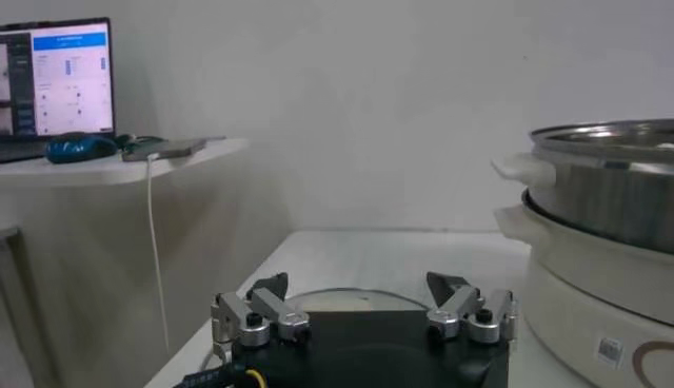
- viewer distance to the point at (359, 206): 73.8 centimetres.
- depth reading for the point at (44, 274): 97.9 centimetres.
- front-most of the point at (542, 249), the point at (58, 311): The point at (542, 249).
